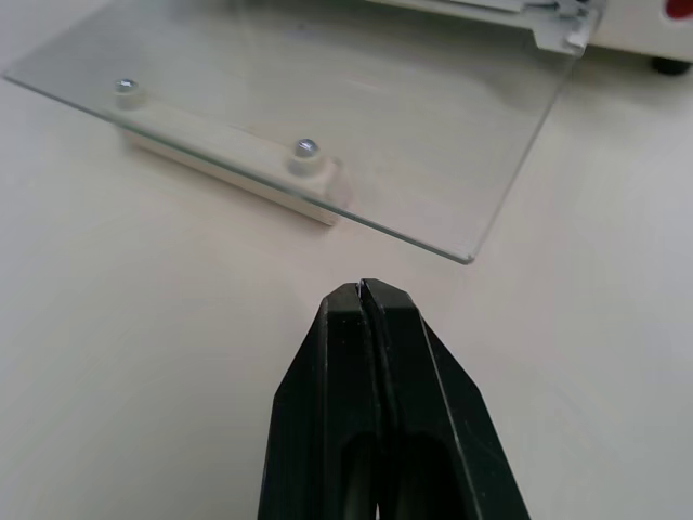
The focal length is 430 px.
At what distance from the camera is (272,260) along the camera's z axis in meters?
0.168

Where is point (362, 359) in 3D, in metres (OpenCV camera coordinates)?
(0.004, 0.016, 0.066)

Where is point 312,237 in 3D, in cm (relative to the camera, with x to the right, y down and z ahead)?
(-1.0, -0.8, 17.0)

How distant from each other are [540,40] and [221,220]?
159mm

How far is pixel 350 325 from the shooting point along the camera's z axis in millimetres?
71

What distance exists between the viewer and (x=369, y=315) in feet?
0.248

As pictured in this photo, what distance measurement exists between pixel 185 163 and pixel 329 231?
83 mm

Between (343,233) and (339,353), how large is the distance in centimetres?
10.5

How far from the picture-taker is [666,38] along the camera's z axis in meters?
0.173

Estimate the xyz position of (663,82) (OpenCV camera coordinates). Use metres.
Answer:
(0.151, -0.081, 0.198)

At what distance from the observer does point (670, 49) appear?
17.6 cm

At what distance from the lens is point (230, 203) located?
189 mm

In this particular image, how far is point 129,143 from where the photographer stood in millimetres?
223

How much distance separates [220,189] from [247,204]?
18mm

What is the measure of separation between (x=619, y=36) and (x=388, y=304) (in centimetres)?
18.1

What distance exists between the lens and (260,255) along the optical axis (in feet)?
0.560

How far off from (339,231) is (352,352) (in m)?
0.106

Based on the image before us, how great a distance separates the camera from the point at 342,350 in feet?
0.219

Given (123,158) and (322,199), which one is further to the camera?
(123,158)
